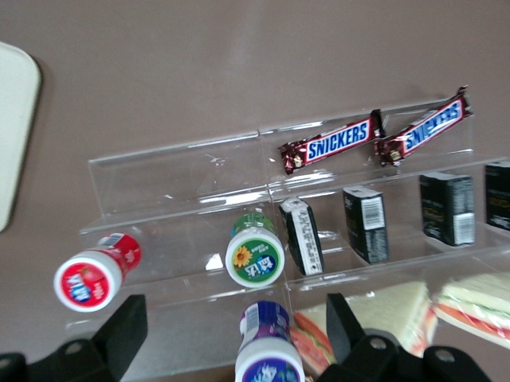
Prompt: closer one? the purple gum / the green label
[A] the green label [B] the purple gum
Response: [B] the purple gum

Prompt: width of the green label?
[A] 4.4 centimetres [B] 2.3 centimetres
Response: [A] 4.4 centimetres

